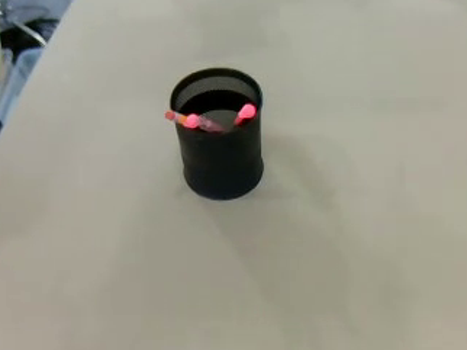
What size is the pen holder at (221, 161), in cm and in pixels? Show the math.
True size ~ 12.7 cm
Edge pixels: (215, 68), (218, 199)
Size in pixels = sqrt((218 - 215)**2 + (199 - 68)**2) = 131 px
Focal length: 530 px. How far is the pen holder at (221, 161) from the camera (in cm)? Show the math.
Depth = focal length * true size / size in pixels = 530 * 12.7 / 131 = 51.4 cm
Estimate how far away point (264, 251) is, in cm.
48.8
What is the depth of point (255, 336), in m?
0.449
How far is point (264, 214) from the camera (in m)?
0.508
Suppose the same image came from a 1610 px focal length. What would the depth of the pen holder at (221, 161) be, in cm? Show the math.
Depth = focal length * true size / size in pixels = 1610 * 12.7 / 131 = 156.1 cm
